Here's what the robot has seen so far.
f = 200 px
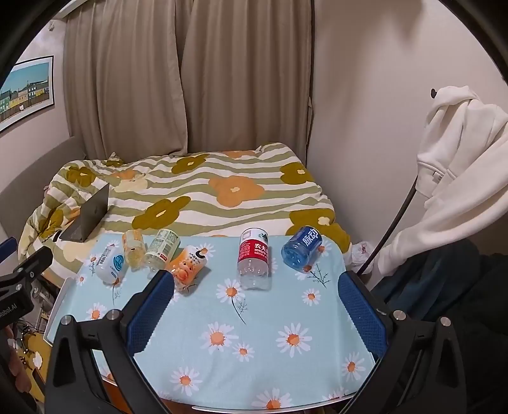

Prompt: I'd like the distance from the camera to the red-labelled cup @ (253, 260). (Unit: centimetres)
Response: roughly 37.3 centimetres

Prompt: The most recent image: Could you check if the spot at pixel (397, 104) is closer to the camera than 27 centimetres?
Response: no

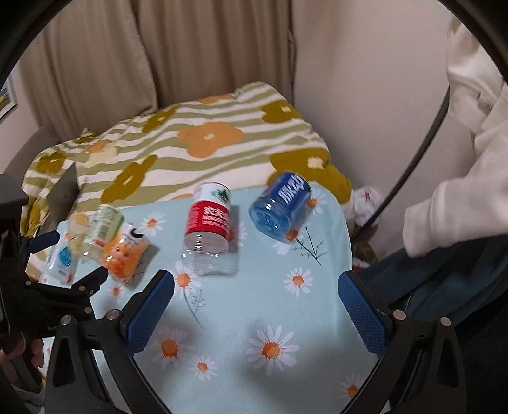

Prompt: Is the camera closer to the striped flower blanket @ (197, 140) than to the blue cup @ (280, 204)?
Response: no

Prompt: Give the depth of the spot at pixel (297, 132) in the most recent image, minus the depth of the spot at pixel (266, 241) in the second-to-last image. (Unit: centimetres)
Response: 31.3 centimetres

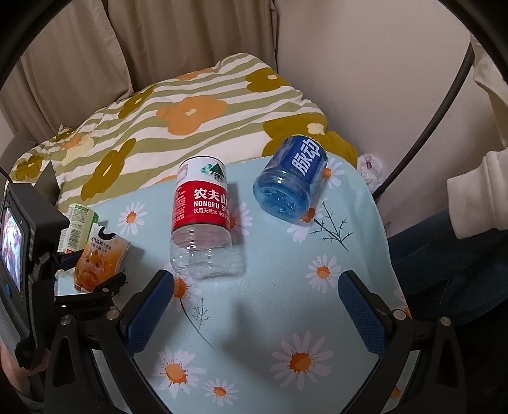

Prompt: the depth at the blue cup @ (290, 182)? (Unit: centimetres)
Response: roughly 18.7 centimetres

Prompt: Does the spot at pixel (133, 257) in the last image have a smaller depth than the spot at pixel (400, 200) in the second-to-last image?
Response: yes

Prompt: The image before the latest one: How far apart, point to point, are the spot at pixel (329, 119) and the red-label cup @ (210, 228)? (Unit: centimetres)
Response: roughly 90.8 centimetres

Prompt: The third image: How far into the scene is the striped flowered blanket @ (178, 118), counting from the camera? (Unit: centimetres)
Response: roughly 66.2 centimetres

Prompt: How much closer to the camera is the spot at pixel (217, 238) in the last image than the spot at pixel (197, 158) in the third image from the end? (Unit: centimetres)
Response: 115.1 centimetres

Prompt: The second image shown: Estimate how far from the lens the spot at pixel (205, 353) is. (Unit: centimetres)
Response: roughly 20.0 centimetres

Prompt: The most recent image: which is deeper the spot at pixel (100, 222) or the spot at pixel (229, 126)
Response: the spot at pixel (229, 126)

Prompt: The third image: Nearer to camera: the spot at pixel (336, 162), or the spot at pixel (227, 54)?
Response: the spot at pixel (336, 162)

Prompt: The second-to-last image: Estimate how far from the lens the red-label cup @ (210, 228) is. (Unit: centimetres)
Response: roughly 24.6 centimetres

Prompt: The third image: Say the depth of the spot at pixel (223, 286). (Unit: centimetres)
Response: roughly 20.1 centimetres

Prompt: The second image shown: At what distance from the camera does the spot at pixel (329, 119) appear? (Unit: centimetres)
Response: roughly 85.8 centimetres

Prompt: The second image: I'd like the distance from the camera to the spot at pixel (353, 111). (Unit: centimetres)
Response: roughly 65.0 centimetres

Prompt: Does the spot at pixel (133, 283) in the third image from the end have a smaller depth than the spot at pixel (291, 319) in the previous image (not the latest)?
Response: no

